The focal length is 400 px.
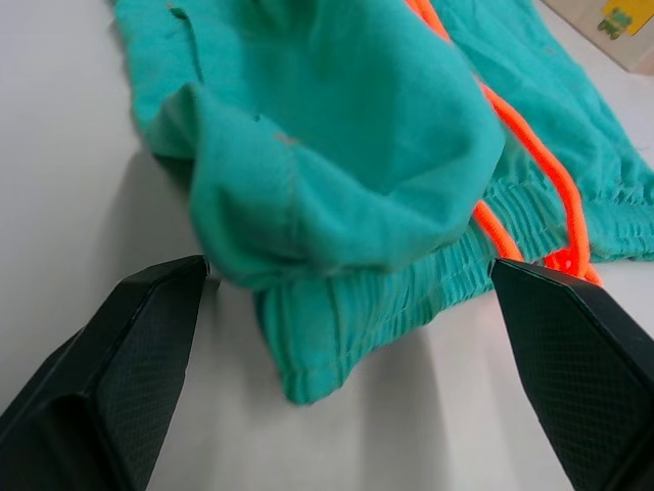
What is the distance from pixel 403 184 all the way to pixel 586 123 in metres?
0.147

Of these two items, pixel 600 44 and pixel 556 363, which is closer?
pixel 556 363

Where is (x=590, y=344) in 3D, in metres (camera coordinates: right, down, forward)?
(0.042, 0.016, 0.064)

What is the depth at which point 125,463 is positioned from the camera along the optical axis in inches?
2.38

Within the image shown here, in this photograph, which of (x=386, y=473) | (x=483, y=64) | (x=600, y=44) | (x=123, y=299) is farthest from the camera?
(x=600, y=44)

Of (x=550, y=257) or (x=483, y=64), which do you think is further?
(x=483, y=64)

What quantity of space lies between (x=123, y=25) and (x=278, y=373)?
0.404 feet

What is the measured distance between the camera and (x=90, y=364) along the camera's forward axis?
0.057 metres

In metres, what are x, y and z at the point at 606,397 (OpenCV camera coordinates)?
(0.043, 0.024, 0.061)

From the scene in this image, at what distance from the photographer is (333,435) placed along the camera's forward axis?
9.4cm

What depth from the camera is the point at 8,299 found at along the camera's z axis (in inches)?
3.27

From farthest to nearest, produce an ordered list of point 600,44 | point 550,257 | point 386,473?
point 600,44
point 550,257
point 386,473

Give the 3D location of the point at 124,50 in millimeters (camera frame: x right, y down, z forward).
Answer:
(-70, -65, 134)

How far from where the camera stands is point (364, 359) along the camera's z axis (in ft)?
0.357

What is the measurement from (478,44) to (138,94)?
0.550 ft

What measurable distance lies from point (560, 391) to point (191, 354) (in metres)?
0.077

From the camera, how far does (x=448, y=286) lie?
113mm

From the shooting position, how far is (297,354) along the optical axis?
8.6 centimetres

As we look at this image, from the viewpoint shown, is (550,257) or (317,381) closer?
(317,381)

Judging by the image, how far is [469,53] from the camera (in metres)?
0.195

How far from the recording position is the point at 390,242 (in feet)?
0.243

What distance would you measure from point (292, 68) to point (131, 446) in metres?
0.106

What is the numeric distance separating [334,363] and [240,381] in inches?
0.90
